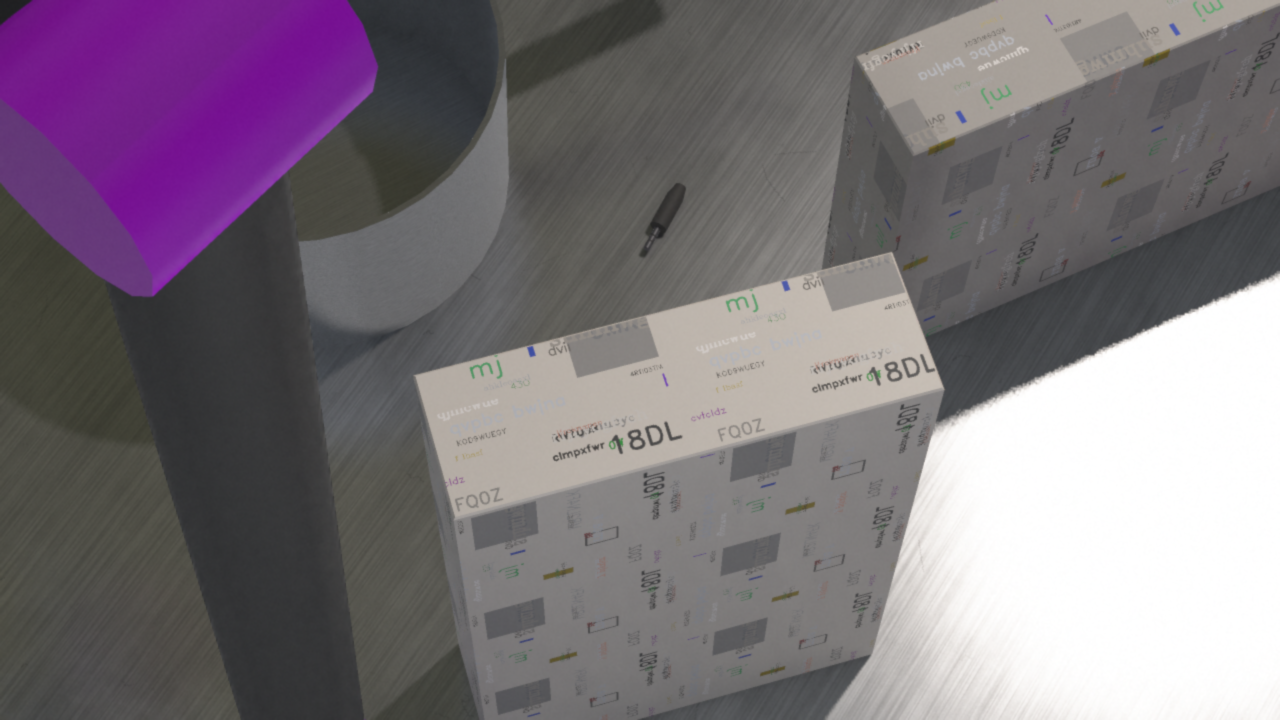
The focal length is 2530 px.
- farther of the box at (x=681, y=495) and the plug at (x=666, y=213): plug
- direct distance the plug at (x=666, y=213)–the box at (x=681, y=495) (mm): 357
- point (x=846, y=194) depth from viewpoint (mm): 1177
